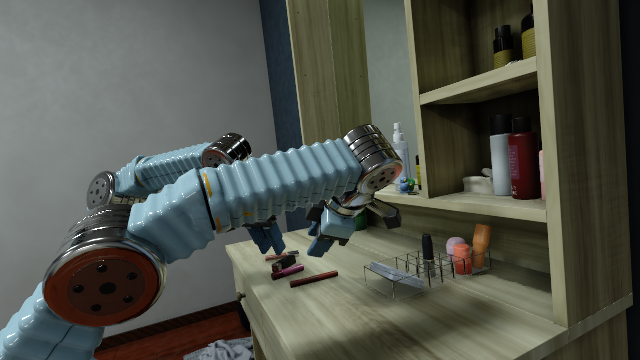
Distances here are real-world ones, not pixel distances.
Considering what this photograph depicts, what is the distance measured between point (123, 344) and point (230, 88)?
1.76m

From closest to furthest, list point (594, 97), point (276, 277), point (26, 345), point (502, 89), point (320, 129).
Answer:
1. point (26, 345)
2. point (594, 97)
3. point (502, 89)
4. point (276, 277)
5. point (320, 129)

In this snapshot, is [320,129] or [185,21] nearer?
[320,129]

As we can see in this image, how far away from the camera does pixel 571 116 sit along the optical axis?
37.0 centimetres

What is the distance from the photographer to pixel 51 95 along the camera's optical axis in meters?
1.74

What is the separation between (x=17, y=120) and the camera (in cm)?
168.5

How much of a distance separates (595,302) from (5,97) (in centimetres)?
248.1

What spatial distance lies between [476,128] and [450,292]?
0.32 meters

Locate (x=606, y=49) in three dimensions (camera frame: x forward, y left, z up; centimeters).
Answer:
(39.9, -37.0, 16.9)

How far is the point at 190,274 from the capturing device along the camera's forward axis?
205.3 cm

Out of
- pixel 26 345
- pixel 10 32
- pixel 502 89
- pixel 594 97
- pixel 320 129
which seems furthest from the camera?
pixel 10 32

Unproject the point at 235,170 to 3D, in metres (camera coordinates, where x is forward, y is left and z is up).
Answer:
(0.343, 0.094, 0.011)

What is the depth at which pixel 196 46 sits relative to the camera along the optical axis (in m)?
2.05

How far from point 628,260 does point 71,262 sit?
2.182 feet

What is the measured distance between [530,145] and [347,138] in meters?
0.27

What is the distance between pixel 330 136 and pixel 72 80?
5.457 feet

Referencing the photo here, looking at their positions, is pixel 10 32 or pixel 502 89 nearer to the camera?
pixel 502 89

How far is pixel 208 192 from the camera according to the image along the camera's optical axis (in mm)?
314

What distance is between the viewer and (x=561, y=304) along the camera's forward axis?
1.236 ft

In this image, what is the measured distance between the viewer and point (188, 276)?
2.05m

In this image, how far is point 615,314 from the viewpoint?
1.372 feet

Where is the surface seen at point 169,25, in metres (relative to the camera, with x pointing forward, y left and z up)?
(1.980, 0.965, 0.990)

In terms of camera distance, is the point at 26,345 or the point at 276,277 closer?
the point at 26,345
